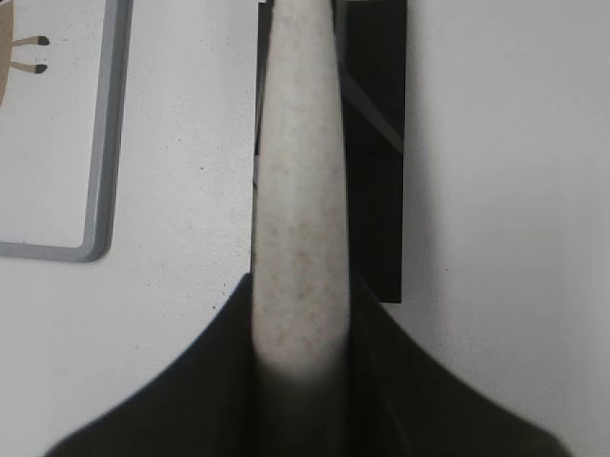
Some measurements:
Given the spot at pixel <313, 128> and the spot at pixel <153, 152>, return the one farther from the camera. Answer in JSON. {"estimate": "spot at pixel <153, 152>"}
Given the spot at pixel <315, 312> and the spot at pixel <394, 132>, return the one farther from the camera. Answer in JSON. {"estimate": "spot at pixel <394, 132>"}
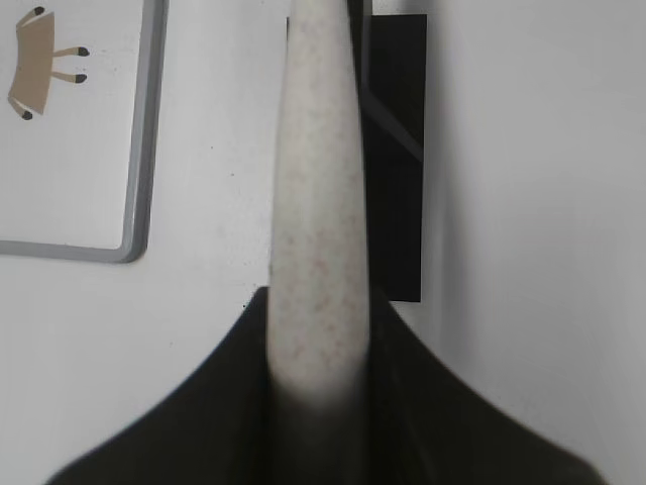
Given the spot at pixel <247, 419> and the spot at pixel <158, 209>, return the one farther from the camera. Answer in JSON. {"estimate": "spot at pixel <158, 209>"}
